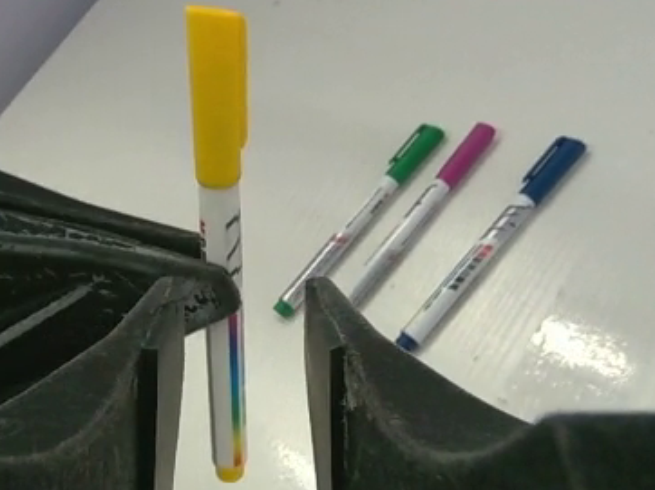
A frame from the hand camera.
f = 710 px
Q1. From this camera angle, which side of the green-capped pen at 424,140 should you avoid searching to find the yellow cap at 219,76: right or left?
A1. right

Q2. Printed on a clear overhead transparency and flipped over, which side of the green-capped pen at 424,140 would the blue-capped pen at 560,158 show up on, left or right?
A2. left

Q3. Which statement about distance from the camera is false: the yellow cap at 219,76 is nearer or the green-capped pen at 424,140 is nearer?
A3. the green-capped pen is nearer

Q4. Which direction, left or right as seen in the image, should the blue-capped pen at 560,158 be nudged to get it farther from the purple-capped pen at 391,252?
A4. right

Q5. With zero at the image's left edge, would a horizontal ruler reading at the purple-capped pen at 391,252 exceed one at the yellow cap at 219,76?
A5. yes

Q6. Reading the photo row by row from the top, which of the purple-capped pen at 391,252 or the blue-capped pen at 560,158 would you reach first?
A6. the blue-capped pen

